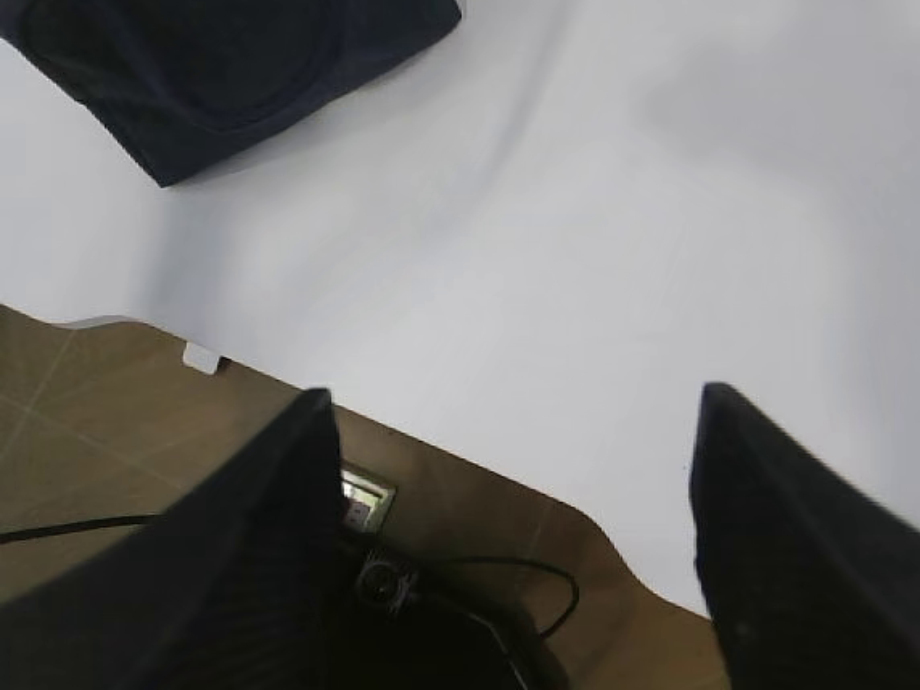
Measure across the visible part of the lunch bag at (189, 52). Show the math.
Physical size ~ 22.3 cm
Edges: (21, 52), (418, 52)
Size in the image = 418 - 21 = 397 px
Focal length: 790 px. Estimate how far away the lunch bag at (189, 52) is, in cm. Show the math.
Distance from the camera = focal length * physical size / size in the image = 790 * 22.3 / 397 = 44.4 cm
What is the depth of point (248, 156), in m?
0.530
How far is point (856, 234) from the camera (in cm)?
47.0
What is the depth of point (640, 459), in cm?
45.2
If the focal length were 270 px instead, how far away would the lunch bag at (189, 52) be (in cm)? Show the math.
Distance from the camera = focal length * physical size / size in the image = 270 * 22.3 / 397 = 15.2 cm
